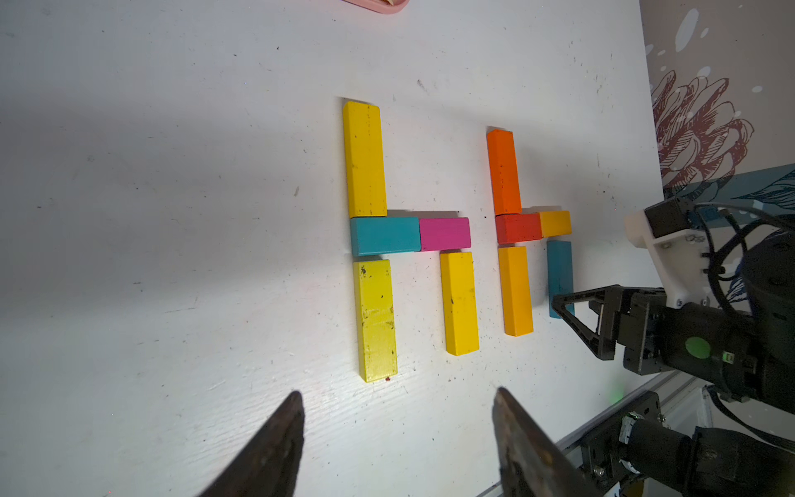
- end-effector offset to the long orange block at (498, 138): right 4.5 inches / up 1.8 inches / forward 10.3 inches
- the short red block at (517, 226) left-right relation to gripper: right
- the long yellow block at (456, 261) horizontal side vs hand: right
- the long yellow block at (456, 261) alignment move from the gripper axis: right 2.3 inches / down 1.8 inches
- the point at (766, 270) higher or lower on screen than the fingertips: higher
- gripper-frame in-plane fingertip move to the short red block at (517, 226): right 5.3 inches / down 1.4 inches
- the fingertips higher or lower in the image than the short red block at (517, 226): lower
